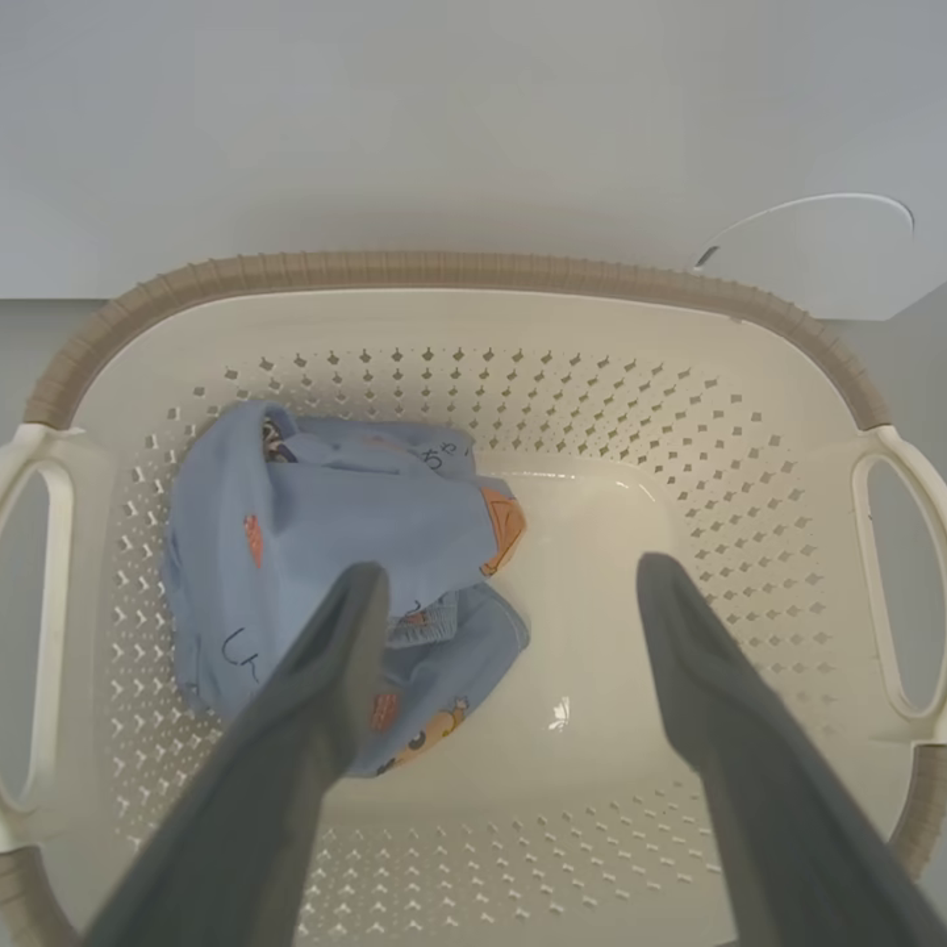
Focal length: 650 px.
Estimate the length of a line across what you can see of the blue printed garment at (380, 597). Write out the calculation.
Actual span ≈ 17.0 cm
Endpoints: (161, 567), (520, 617)
Span in pixels = √((520 − 161)² + (617 − 567)²) = 362 px
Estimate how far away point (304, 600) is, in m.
0.21
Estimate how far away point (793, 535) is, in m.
0.30
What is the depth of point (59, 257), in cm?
28.8
